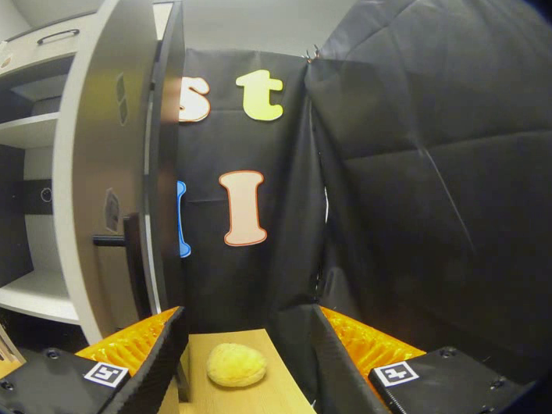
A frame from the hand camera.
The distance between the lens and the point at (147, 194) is 314 mm.
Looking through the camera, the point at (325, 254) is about 872 mm away.
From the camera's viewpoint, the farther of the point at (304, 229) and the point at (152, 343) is the point at (304, 229).
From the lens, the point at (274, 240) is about 893 mm away.
